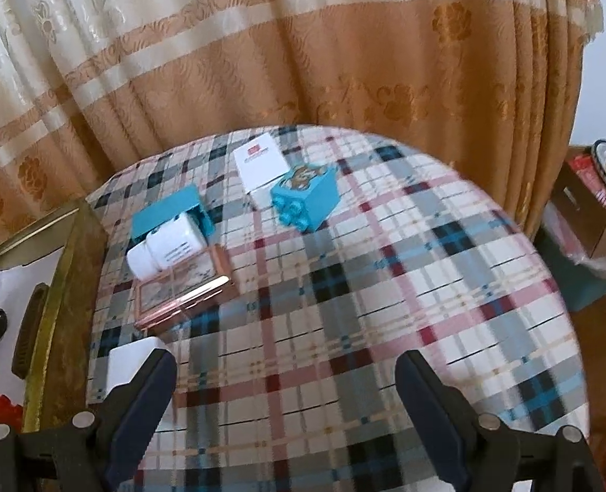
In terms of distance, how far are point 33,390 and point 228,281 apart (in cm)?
14.5

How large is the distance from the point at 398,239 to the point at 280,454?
0.14 meters

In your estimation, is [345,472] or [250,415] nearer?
[345,472]

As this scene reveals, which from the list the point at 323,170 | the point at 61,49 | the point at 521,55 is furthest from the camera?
the point at 521,55

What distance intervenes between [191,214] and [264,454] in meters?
0.18

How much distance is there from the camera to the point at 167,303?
0.628ft

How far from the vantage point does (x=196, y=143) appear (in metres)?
0.39

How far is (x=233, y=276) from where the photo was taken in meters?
0.20

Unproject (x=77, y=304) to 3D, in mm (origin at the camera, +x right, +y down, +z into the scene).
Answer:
(-176, 44, 205)

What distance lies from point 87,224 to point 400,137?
51.2cm

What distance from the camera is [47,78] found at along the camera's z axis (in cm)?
33.0

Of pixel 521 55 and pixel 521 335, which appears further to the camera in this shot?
pixel 521 55

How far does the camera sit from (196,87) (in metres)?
0.39

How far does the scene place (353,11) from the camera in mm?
402

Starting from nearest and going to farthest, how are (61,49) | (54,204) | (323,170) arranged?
(323,170) < (61,49) < (54,204)

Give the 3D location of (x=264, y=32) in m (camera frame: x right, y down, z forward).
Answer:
(-0.050, -0.302, 0.384)

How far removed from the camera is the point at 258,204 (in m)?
0.25

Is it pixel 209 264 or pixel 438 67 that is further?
pixel 438 67

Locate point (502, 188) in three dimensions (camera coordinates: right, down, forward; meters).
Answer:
(0.404, -0.120, 0.560)

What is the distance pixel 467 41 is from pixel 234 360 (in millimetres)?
607

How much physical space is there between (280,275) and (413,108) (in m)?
0.45

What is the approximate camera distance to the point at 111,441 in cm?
5.7

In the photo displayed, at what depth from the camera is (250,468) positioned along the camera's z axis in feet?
0.41
